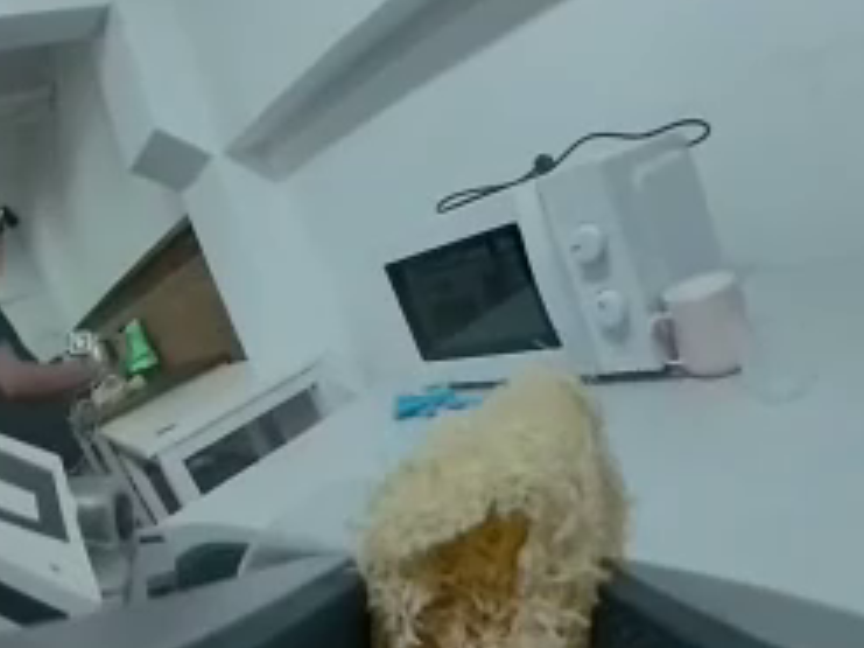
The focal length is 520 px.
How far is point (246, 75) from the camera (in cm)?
141.2
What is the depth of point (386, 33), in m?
1.200
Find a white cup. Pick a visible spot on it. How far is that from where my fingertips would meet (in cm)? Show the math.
Where the fingertips would meet: pixel (434, 546), depth ≈ 10.7 cm
White cup: pixel (701, 327), depth ≈ 51.6 cm
Forward = object depth - fingertip depth = 51.6 - 10.7 = 40.9 cm
Right of the fingertips ≈ 24.8 cm
Down from the fingertips ≈ -2.3 cm
Straight-line distance = √(forward² + right² + down²) = √(40.9² + 24.8² + (-2.3)²) = 47.9 cm
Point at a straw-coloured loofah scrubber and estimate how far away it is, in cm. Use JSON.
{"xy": [498, 537], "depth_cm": 8.7}
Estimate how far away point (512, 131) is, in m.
1.132
